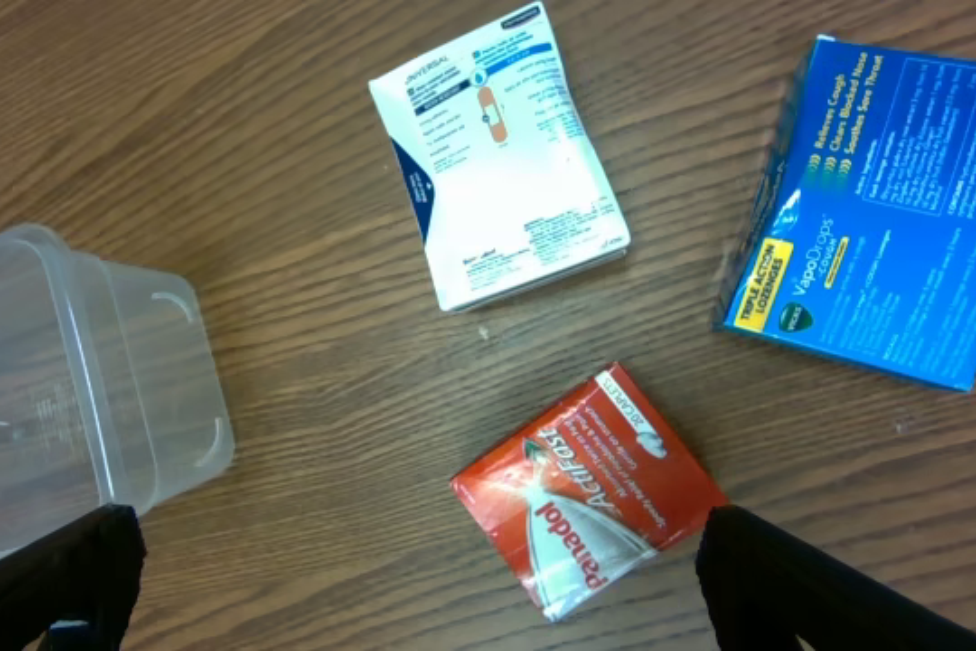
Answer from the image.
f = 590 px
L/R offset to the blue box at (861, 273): 0.16 meters to the right
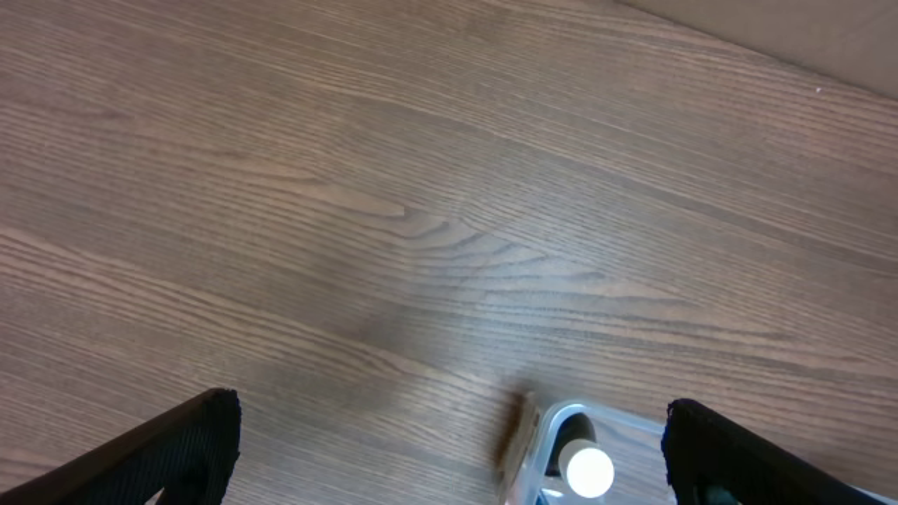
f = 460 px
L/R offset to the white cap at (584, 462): 0.08 meters to the right
